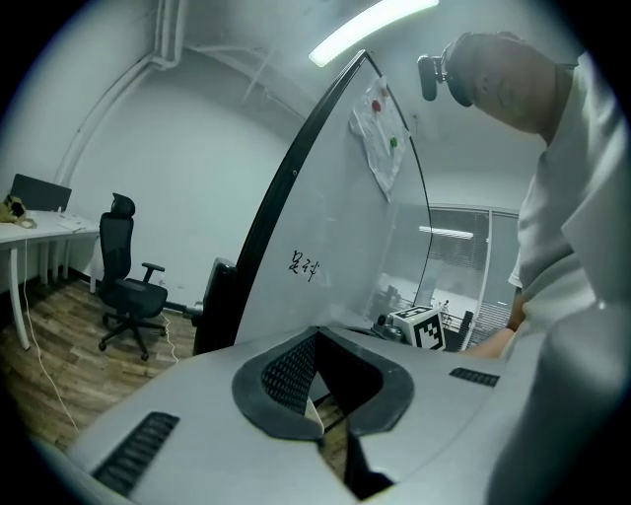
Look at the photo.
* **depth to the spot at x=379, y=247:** 33.2 centimetres.
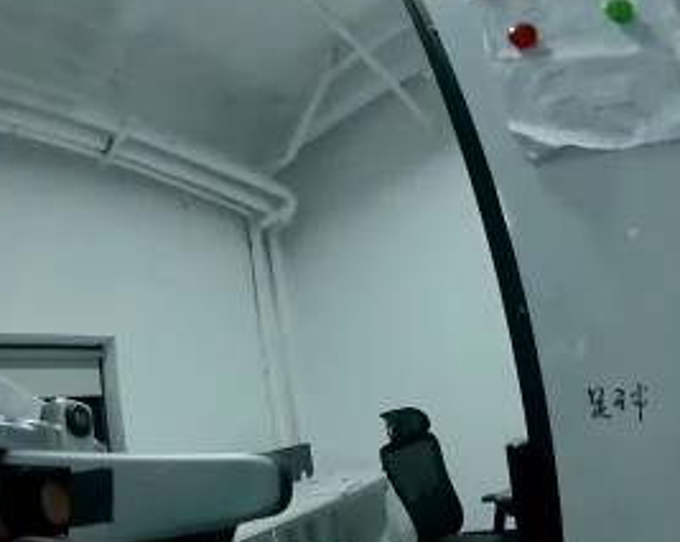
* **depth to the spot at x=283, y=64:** 277.2 centimetres.
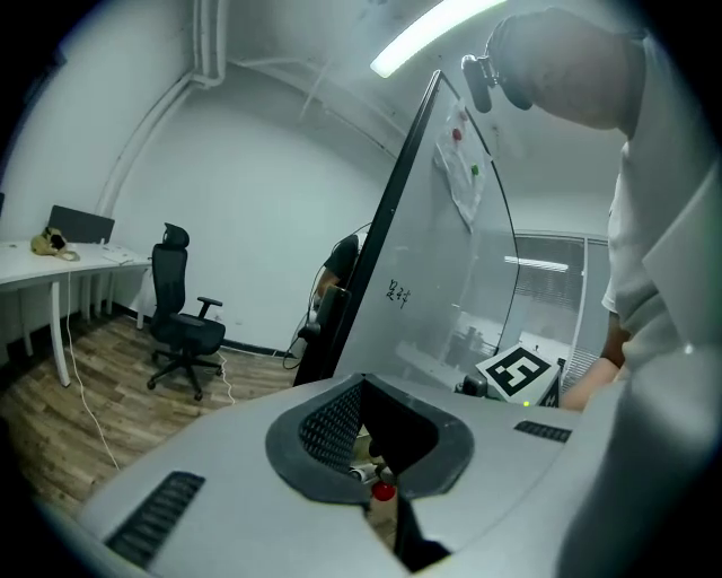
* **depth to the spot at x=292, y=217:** 183.8 centimetres.
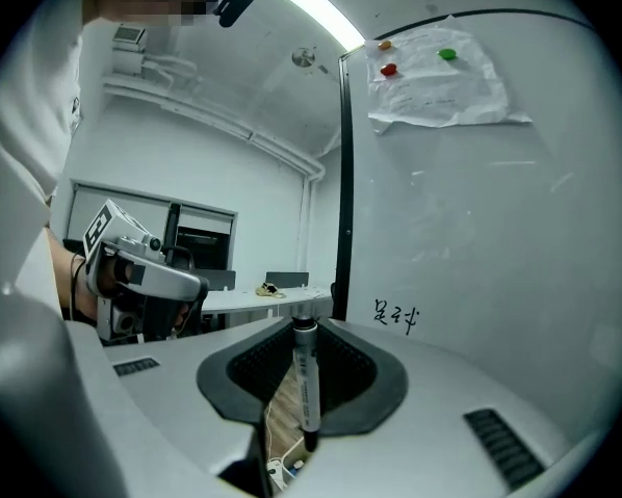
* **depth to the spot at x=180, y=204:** 158.6 centimetres.
